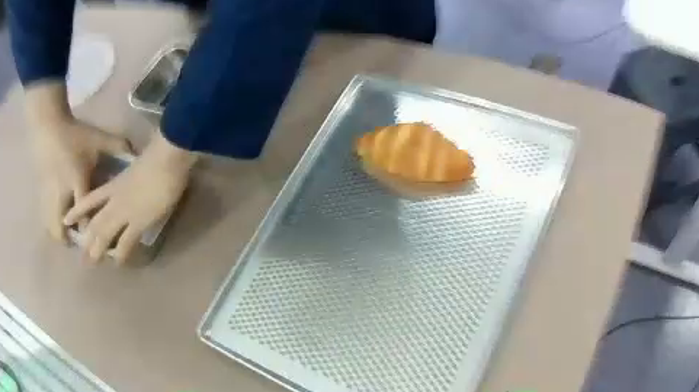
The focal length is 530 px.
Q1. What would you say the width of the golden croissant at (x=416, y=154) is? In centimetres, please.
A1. roughly 7 cm

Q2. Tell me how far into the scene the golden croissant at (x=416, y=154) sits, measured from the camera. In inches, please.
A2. Depth: 23 in.

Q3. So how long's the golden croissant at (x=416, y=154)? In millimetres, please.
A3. Estimated 132 mm.

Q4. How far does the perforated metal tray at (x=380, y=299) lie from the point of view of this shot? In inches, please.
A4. Approximately 22 in.

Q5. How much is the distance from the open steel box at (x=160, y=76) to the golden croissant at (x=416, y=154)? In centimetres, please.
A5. Just about 45 cm.

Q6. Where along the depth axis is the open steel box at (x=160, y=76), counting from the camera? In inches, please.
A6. Looks like 30 in.

